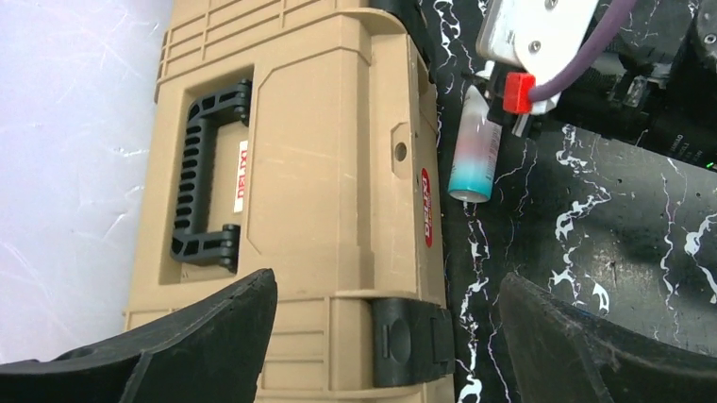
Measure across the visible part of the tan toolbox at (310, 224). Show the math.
Physical size ~ 26.3 cm
Opposite edges: (141, 224), (440, 224)
Size in pixels = 440 - 141 = 299 px
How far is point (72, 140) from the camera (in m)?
0.322
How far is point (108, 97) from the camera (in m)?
0.351
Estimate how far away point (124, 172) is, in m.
0.356
